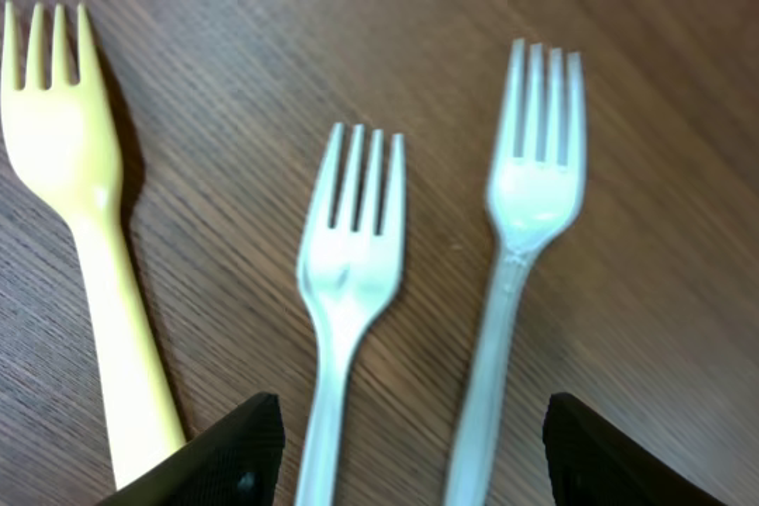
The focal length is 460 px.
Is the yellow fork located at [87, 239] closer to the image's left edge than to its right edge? yes
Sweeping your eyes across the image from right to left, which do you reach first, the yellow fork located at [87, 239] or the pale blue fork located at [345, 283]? the pale blue fork
